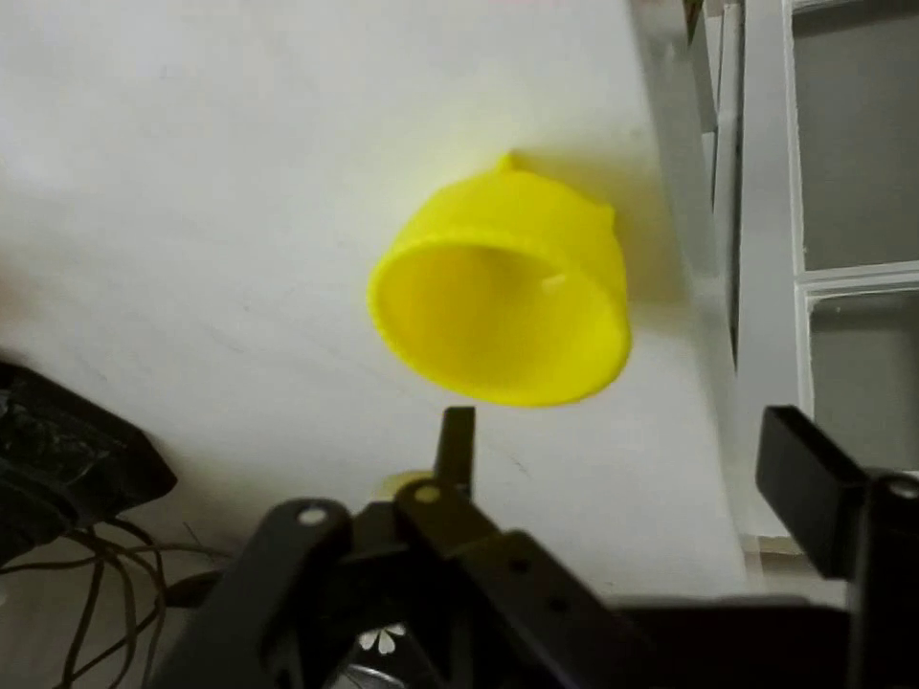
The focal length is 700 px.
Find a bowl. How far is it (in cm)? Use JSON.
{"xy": [498, 297], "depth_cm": 17.9}
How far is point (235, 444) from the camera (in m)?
0.32
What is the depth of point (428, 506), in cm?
11.7
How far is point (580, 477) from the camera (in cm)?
27.2
